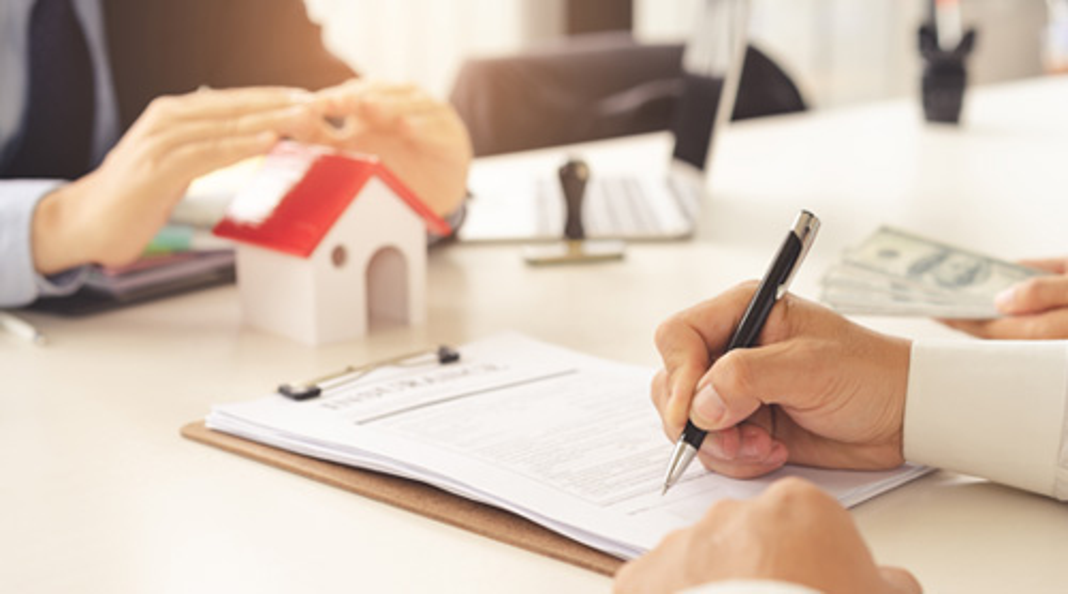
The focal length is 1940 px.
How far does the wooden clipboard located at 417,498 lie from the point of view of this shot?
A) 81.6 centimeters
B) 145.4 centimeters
A)
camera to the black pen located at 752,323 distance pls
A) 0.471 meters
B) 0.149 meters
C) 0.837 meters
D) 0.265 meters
C)
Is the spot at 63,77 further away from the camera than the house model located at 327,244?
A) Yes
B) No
A)
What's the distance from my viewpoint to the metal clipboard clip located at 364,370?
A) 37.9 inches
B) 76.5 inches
A)
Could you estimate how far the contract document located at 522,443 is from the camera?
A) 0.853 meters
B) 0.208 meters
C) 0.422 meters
A)
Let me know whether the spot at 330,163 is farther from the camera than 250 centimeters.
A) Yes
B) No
B)
